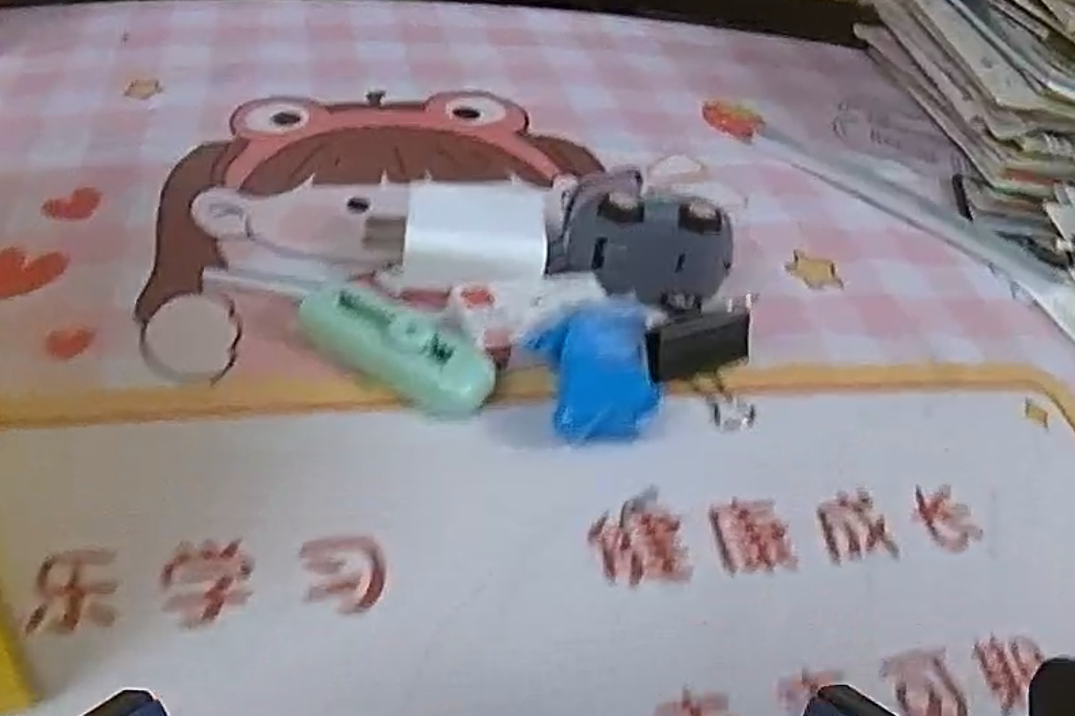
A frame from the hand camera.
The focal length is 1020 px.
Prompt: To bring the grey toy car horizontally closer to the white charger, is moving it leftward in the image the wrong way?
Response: No

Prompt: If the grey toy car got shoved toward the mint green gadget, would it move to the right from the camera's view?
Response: No

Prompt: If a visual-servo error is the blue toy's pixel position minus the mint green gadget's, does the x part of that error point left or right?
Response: Right

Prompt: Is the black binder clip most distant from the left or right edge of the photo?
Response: Left

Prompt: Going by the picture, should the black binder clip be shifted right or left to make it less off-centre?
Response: Left

